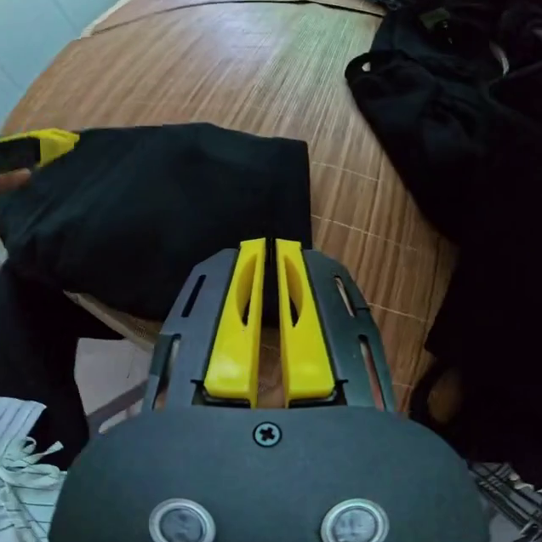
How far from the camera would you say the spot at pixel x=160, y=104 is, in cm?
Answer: 31.4
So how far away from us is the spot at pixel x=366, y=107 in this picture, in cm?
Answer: 26.1
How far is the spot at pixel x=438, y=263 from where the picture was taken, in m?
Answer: 0.227
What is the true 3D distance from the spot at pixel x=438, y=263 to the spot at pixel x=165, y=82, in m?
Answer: 0.525
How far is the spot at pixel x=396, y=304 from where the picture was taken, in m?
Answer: 0.225
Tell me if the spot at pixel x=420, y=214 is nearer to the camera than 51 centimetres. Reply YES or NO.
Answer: YES
